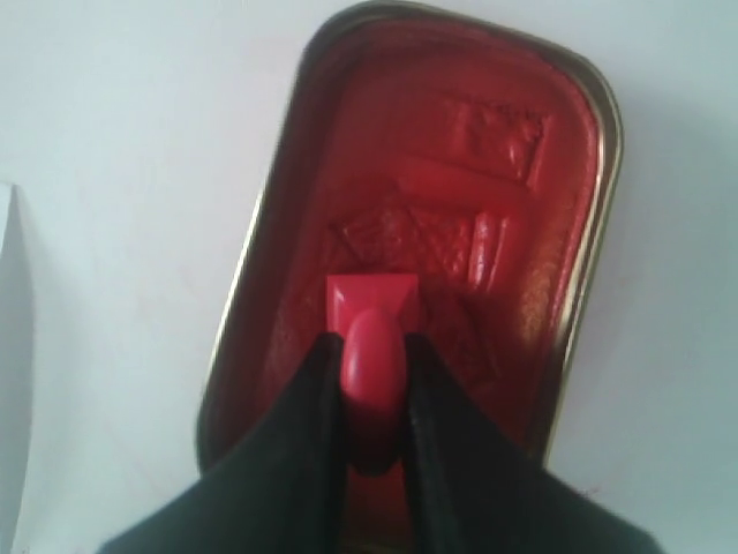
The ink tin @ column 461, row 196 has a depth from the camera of 5.7 inches.
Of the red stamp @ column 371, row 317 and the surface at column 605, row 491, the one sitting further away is the surface at column 605, row 491.
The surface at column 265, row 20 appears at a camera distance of 6.0 inches.
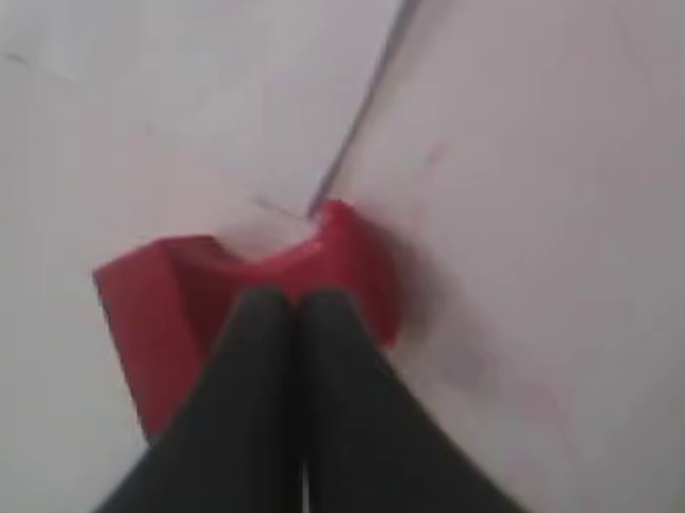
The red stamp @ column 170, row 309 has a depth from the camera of 7.2 inches.
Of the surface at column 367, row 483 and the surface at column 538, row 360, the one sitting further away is the surface at column 538, row 360.
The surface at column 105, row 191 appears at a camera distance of 8.9 inches.
